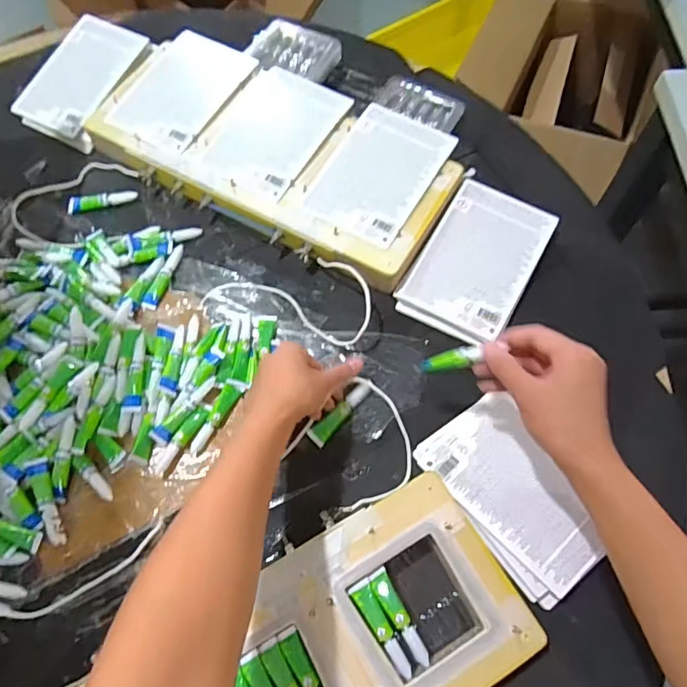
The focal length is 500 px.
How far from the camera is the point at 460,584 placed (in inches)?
15.81

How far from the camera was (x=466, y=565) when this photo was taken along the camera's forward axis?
0.41 meters

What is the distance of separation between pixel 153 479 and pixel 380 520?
224 mm

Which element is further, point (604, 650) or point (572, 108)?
point (572, 108)

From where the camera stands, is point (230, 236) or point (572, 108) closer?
point (230, 236)

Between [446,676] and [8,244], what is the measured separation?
2.126 ft

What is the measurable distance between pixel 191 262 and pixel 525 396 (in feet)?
1.30

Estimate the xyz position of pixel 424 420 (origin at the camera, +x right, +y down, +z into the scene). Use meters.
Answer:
(0.081, 0.079, 0.492)

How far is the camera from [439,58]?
178.9cm

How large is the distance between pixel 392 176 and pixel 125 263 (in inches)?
12.31

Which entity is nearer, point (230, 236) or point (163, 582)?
point (163, 582)

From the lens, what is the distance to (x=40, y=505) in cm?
45.7

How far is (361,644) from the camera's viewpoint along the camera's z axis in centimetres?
38.2

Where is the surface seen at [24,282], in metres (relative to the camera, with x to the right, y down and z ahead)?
(-0.345, -0.062, 0.561)

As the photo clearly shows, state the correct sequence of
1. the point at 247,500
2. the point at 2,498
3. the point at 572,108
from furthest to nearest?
1. the point at 572,108
2. the point at 2,498
3. the point at 247,500

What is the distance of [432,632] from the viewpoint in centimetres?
40.8

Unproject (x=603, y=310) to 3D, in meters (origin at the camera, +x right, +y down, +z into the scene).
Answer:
(0.300, -0.036, 0.581)

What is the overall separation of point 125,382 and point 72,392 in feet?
0.16

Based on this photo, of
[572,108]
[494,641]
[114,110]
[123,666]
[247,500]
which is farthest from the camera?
[572,108]

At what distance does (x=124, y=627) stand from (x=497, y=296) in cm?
44.7

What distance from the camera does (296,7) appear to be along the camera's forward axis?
2039 mm

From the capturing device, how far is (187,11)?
5.667 ft

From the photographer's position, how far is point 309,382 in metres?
0.42
